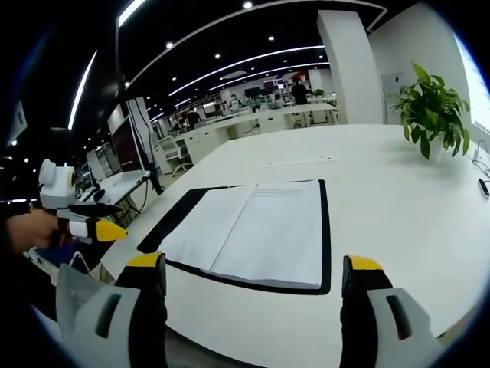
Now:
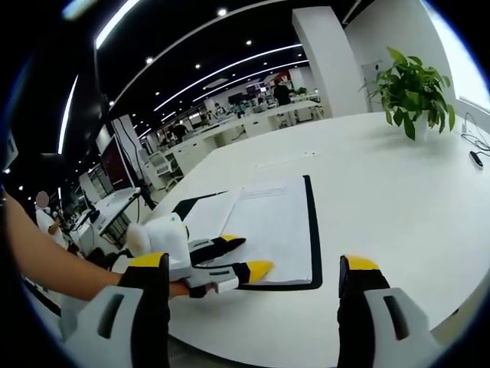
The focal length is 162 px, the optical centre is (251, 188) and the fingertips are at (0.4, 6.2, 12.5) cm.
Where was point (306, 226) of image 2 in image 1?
[318, 231]
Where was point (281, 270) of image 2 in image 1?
[290, 272]
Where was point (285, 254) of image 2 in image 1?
[295, 257]
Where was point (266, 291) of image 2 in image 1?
[273, 293]
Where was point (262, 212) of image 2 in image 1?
[274, 212]
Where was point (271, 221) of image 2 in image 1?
[283, 221]
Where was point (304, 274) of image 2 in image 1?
[313, 279]
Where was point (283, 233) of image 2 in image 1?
[295, 235]
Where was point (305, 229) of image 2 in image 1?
[317, 234]
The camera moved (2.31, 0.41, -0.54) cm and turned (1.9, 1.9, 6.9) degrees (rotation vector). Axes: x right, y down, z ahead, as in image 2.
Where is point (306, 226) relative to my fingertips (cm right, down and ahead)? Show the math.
Same point in image 1: (318, 231)
Lens distortion: too large to triangulate
Estimated depth ≈ 27.8 cm
Right of the camera ≈ 10.1 cm
Down from the camera ≈ 7.0 cm
From the fingertips = (right, down, depth) − fingertips = (10.1, 7.0, 27.8) − (0.4, 6.2, 12.5) = (9.7, 0.8, 15.3) cm
Between the fingers? no
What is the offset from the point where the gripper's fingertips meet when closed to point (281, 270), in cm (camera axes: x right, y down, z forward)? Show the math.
Same point in image 1: (290, 272)
Lens distortion: too large to triangulate
Estimated depth ≈ 21.7 cm
Right of the camera ≈ 4.5 cm
Down from the camera ≈ 12.2 cm
From the fingertips = (right, down, depth) − fingertips = (4.5, 12.2, 21.7) − (0.4, 6.2, 12.5) = (4.1, 6.0, 9.2) cm
Between the fingers? no
